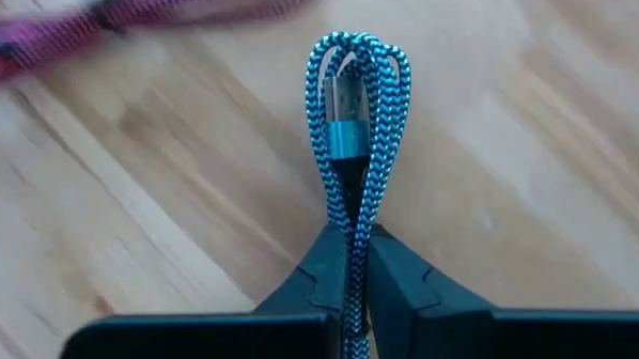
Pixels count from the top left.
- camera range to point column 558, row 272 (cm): 10.6
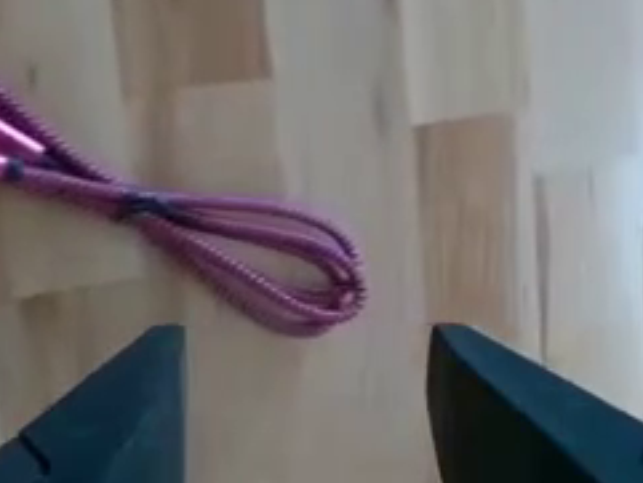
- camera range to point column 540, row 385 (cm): 8.8
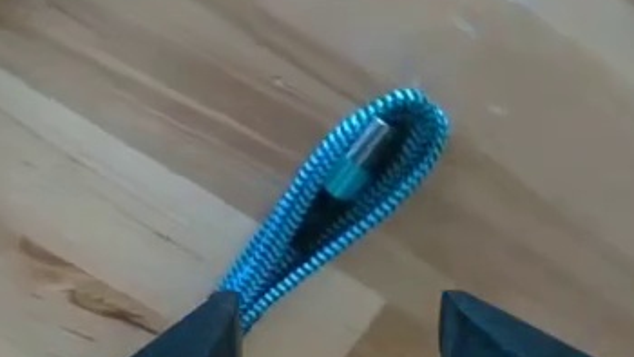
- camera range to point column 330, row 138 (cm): 16.0
